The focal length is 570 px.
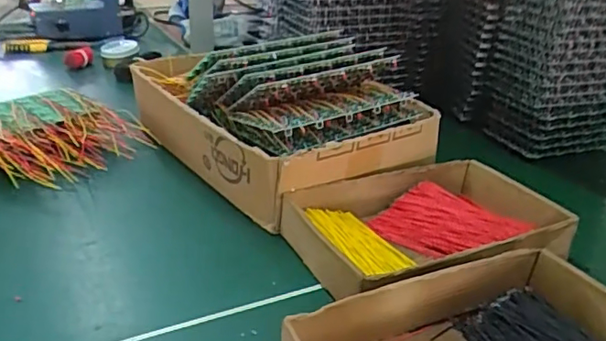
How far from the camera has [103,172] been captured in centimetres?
65.9

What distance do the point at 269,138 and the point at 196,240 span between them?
120mm

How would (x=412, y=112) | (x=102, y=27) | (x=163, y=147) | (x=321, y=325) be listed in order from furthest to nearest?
(x=102, y=27), (x=163, y=147), (x=412, y=112), (x=321, y=325)

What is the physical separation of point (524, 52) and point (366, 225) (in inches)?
13.86

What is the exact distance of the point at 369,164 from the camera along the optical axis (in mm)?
563

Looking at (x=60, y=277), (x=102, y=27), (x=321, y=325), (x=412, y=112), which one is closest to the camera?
(x=321, y=325)

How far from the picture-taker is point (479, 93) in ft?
2.762

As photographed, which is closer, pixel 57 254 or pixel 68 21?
pixel 57 254

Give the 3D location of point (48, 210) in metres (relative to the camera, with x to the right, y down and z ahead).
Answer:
(-0.266, 0.042, 0.593)

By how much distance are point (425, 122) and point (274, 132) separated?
0.169 m

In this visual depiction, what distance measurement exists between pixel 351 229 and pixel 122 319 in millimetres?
211

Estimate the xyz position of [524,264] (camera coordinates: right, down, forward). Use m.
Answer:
(0.174, 0.074, 0.445)

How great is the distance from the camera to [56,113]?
0.705 metres

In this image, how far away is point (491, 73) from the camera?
82.7 centimetres

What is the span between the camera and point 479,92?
0.843 metres

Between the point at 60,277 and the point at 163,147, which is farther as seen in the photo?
the point at 163,147

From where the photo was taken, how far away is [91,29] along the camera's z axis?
1238 millimetres

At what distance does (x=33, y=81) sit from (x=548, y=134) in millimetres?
907

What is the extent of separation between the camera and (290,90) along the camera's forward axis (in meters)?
0.587

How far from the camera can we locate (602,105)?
735 millimetres

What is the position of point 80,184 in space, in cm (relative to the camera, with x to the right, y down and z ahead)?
(-25.0, 1.6, 63.5)

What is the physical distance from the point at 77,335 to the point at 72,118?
0.362 metres

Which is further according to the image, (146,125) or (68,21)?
(68,21)
